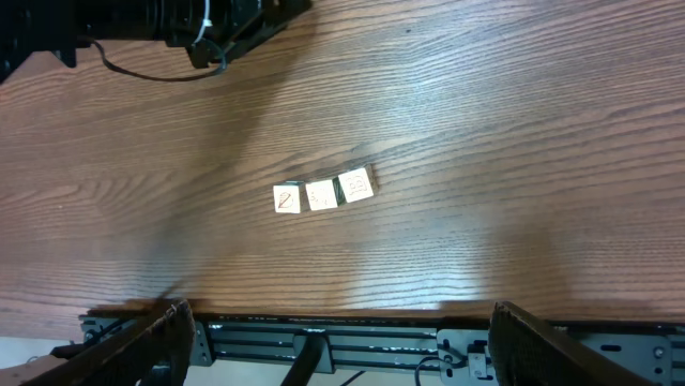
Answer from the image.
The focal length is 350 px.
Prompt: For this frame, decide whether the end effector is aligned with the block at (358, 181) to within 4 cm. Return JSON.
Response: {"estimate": false}

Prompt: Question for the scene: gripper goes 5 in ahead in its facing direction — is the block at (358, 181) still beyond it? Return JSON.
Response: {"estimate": true}

